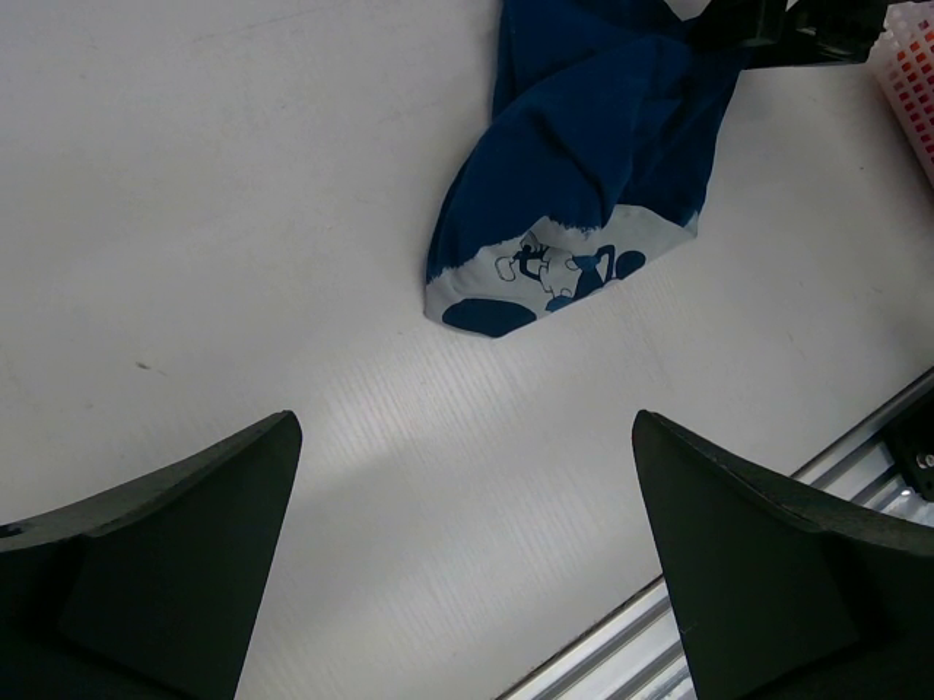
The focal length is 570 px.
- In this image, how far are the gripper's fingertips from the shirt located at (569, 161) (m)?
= 0.235
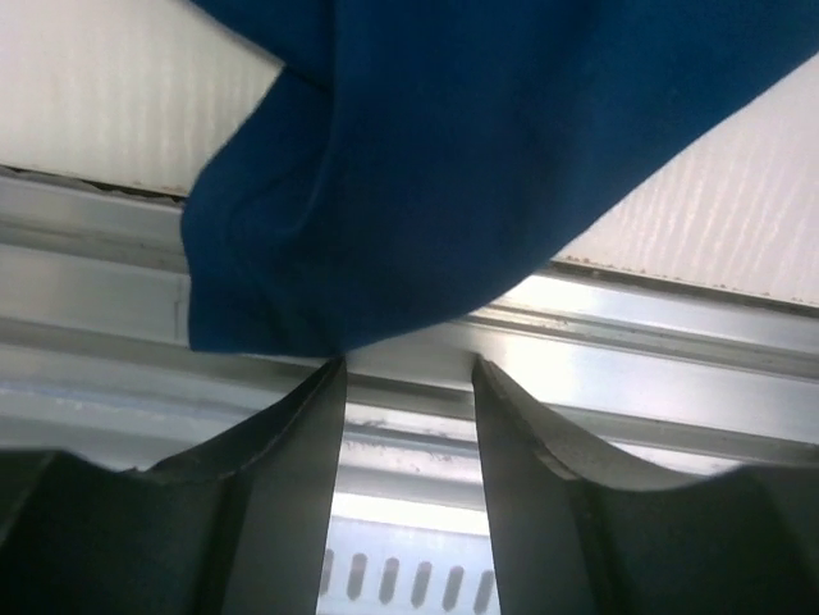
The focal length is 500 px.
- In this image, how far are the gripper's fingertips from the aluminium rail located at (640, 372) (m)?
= 0.071
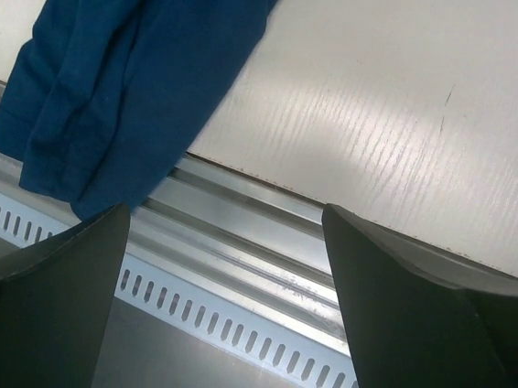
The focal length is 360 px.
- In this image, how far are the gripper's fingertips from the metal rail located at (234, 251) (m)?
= 0.118
